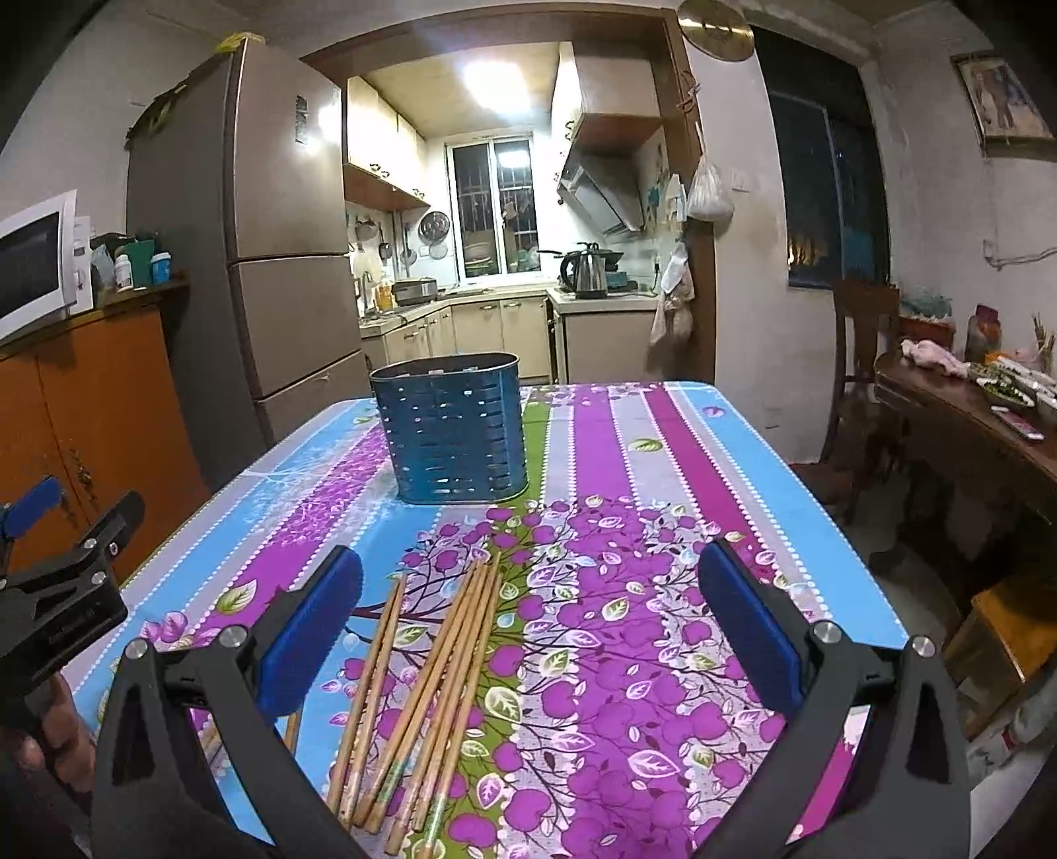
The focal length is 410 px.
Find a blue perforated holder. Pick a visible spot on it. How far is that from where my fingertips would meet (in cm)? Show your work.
Where the fingertips would meet: at (534, 548), depth ≈ 12.9 cm
Blue perforated holder: at (449, 413), depth ≈ 38.4 cm
Ahead = object depth - fingertip depth = 38.4 - 12.9 = 25.5 cm
Right of the fingertips ≈ -7.9 cm
Down from the fingertips ≈ -5.9 cm
Total distance = sqrt(ahead^2 + right^2 + down^2) = sqrt(25.5^2 + (-7.9)^2 + (-5.9)^2) = 27.3 cm
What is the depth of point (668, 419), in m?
0.58
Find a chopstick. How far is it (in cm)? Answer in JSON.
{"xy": [380, 648], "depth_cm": 24.7}
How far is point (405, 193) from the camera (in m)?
2.46
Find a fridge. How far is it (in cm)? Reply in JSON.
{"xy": [236, 183], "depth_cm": 63.3}
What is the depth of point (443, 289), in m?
3.41
